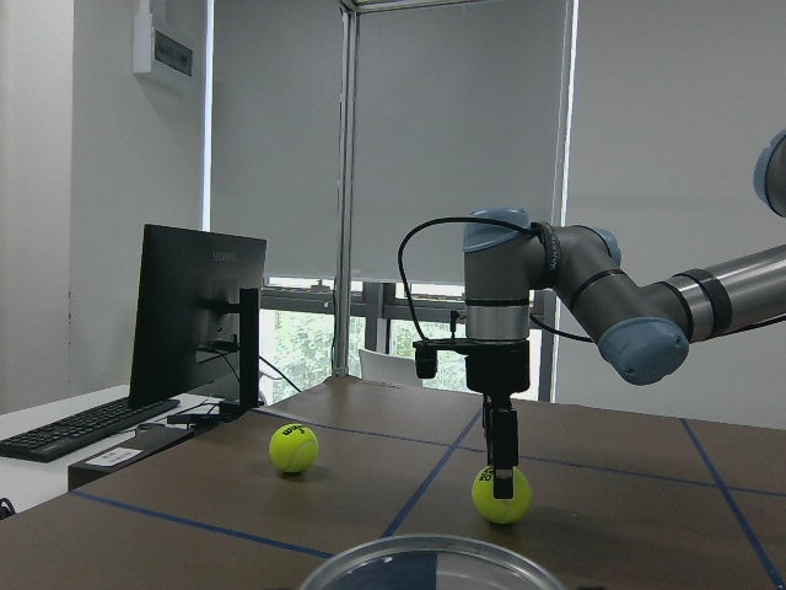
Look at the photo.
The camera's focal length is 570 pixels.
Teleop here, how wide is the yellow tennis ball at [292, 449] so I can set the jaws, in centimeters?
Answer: 6.6 cm
